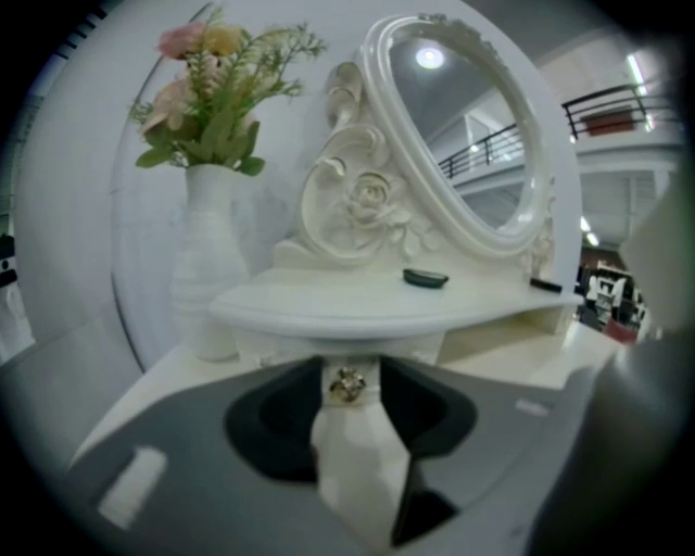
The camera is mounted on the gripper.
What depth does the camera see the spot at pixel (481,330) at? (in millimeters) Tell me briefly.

The depth of the spot at pixel (481,330) is 243 mm.

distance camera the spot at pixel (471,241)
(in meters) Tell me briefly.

The camera is separated from the spot at pixel (471,241) by 0.220 m.

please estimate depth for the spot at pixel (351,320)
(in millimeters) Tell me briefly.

From where the picture was taken, the spot at pixel (351,320) is about 91 mm away.

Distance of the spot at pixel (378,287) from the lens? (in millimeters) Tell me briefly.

The camera sees the spot at pixel (378,287) at a depth of 158 mm.

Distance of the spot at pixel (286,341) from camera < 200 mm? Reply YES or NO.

YES

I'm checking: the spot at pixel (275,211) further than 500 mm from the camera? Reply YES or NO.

NO

